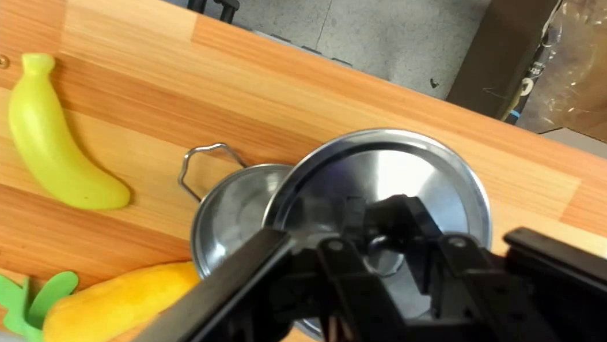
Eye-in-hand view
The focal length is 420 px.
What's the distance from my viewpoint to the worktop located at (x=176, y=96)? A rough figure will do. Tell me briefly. Roughly 25 centimeters.
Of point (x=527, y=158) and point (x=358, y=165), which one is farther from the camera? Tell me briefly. That would be point (x=527, y=158).
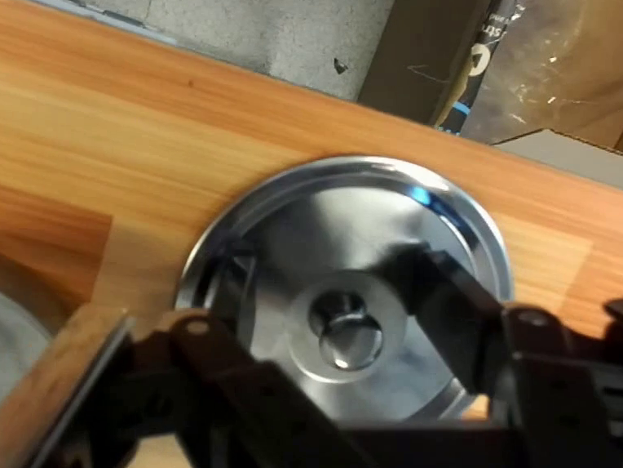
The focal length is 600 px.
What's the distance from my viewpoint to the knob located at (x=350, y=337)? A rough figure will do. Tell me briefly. Roughly 17 centimeters.
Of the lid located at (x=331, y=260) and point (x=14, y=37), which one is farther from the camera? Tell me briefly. That would be the lid located at (x=331, y=260).
